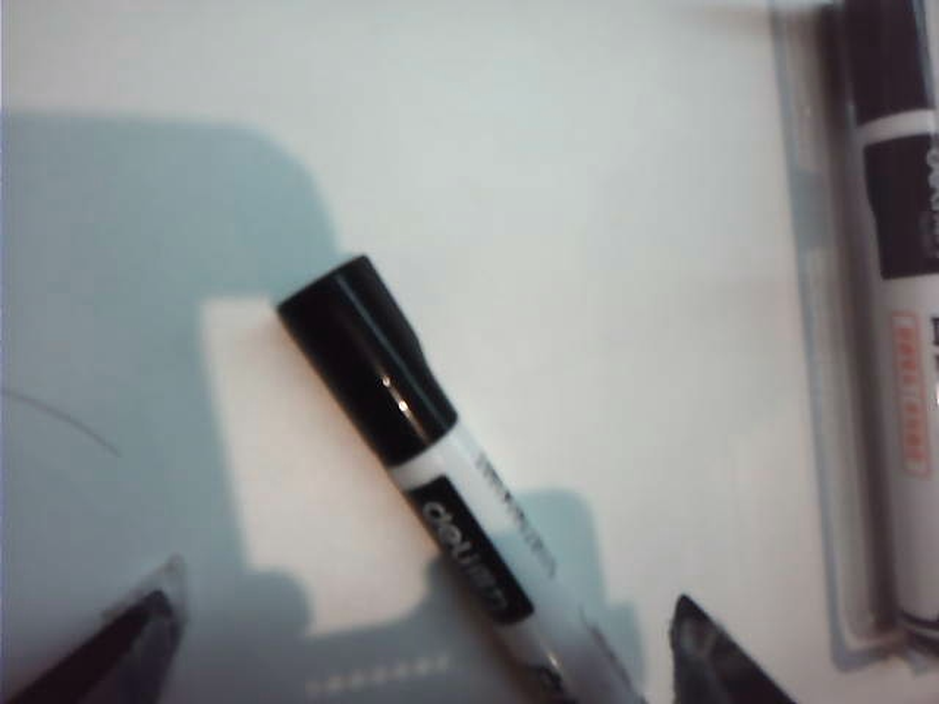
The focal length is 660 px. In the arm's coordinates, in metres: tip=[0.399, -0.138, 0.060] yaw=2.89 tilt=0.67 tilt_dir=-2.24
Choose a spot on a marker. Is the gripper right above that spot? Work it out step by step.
Marker: pixel (424, 486)
Spot straight below the gripper: (388, 581)
Error right in the picture: about 0.003 m
Error up in the picture: about 0.018 m
Picture right, in the arm's axes = (cos(yaw), sin(yaw)) = (cos(2.89), sin(2.89)) = (-0.969, 0.249)
Picture up, in the arm's axes = (-sin(yaw), cos(yaw)) = (-0.249, -0.969)
Move = error right * picture right + error up * picture up = 0.003 * (-0.969, 0.249) + 0.018 * (-0.249, -0.969) = (-0.007, -0.017) m
Target = tip + move = (0.399, -0.138) + (-0.007, -0.017) = (0.392, -0.155) m
Length of the move = sqrt((-0.007)^2 + (-0.017)^2) = 0.018 m
Lined up (within 0.02 m)? 0.018 < 0.02, so yes
